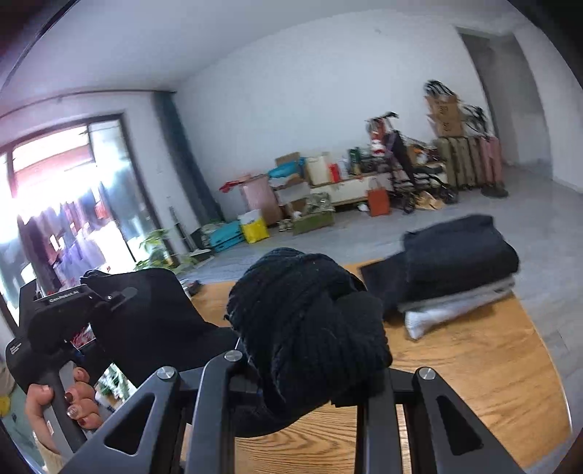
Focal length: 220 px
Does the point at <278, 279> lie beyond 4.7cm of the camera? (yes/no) yes
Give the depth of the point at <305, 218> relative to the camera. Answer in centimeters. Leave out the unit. 219.9
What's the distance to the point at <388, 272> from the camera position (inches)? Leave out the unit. 18.9
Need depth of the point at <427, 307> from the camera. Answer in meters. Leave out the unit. 0.391
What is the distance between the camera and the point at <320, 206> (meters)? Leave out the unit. 2.182
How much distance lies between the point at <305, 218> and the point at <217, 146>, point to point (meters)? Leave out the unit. 1.642
